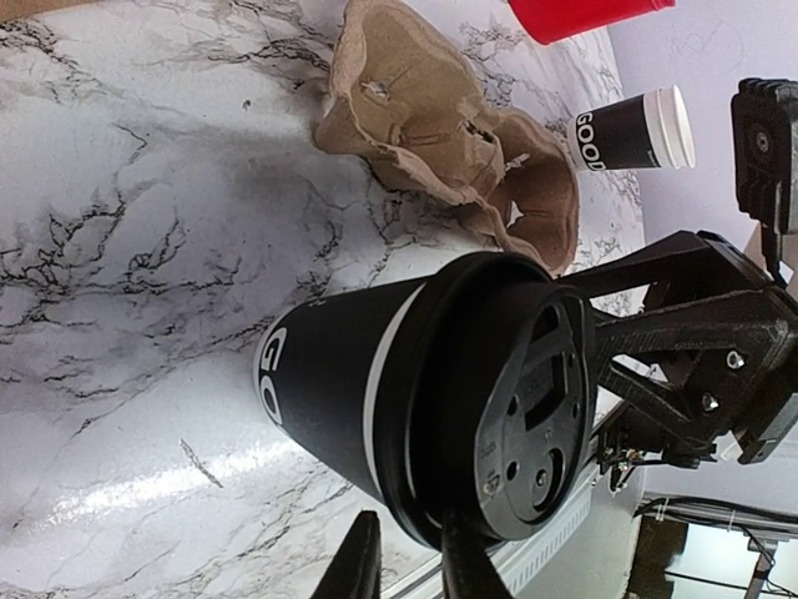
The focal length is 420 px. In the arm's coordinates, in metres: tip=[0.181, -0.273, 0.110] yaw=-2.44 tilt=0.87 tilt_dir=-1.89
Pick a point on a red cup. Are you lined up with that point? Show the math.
Red cup: at (550, 21)
Spot straight below the gripper: (410, 526)
Error right in the picture ≈ 0.282 m
Error up in the picture ≈ 0.331 m
Picture right, in the arm's axes = (cos(yaw), sin(yaw)) = (cos(-2.44), sin(-2.44)) = (-0.764, -0.645)
Picture up, in the arm's axes = (-sin(yaw), cos(yaw)) = (0.645, -0.764)
Move = error right · picture right + error up · picture up = 0.282 · (-0.764, -0.645) + 0.331 · (0.645, -0.764) = (-0.002, -0.435) m
Target = tip + move = (0.181, -0.273) + (-0.002, -0.435) = (0.179, -0.708) m
Length of the move = √((-0.002)² + (-0.435)²) = 0.435 m
Lined up (within 0.02 m)? 0.435 ≥ 0.02, so no
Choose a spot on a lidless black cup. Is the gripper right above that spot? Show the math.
Lidless black cup: at (641, 131)
Spot straight below the gripper: (410, 526)
Error right in the picture ≈ 0.336 m
Error up in the picture ≈ 0.213 m
Picture right, in the arm's axes = (cos(yaw), sin(yaw)) = (cos(-2.44), sin(-2.44)) = (-0.764, -0.645)
Picture up, in the arm's axes = (-sin(yaw), cos(yaw)) = (0.645, -0.764)
Move = error right · picture right + error up · picture up = 0.336 · (-0.764, -0.645) + 0.213 · (0.645, -0.764) = (-0.119, -0.379) m
Target = tip + move = (0.181, -0.273) + (-0.119, -0.379) = (0.062, -0.652) m
Length of the move = √((-0.119)² + (-0.379)²) = 0.397 m
Lined up (within 0.02 m)? 0.397 ≥ 0.02, so no
